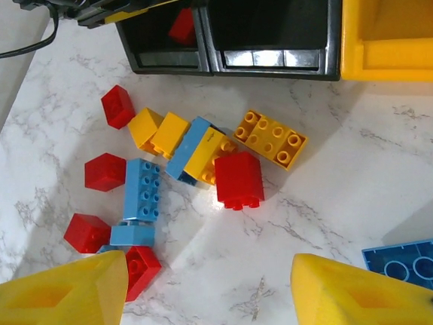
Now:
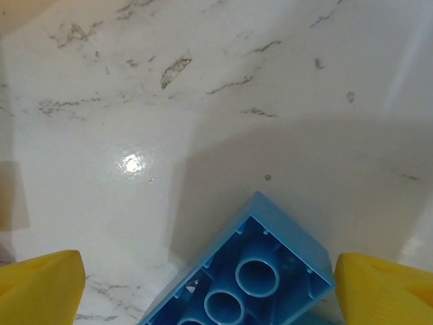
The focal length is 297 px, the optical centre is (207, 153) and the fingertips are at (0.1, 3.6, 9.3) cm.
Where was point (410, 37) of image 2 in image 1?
out of view
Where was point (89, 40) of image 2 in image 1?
[415, 119]
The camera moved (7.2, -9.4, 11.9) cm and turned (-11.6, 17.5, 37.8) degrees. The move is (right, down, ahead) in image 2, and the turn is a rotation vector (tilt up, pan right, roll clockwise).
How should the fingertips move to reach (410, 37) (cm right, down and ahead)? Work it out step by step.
Match in image 1: out of view, so can't triangulate
Estimated depth ≈ 8.5 cm
Right of the camera = (x - centre x) × depth / focal length = (410 - 207) × 8.5 / 297 = 5.8 cm
Down from the camera = (y - centre y) × depth / focal length = (37 - 153) × 8.5 / 297 = -3.3 cm
Offset = (right, down, depth) - fingertips = (5.8, -3.3, 8.5) - (0.1, 3.6, 9.3) = (5.7, -6.9, -0.8) cm
Between the fingers? no
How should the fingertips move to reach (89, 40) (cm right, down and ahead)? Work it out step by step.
Match in image 1: (415, 119)
Lens distortion: small
Without the rotation = (415, 119) rotated by (11.6, -17.5, -37.8) degrees = (240, -21)
Disparity in x = 240 - 89 = 151 px
Pixels from centre = 240 - 207 = 33 px
Depth = (focal length × move right - pixels from centre × move ahead) / disparity = (297 × 7.2 - 33 × 11.9) / 151 = (2138.4 - 392.7) / 151 = 1745.7 / 151 = 11.6 cm
Right of the camera = (x - centre x) × depth / focal length = (89 - 207) × 11.6 / 297 = -4.6 cm
Down from the camera = (y - centre y) × depth / focal length = (40 - 153) × 11.6 / 297 = -4.4 cm
Offset = (right, down, depth) - fingertips = (-4.6, -4.4, 11.6) - (0.1, 3.6, 9.3) = (-4.7, -8.0, 2.3) cm
Between the fingers? no
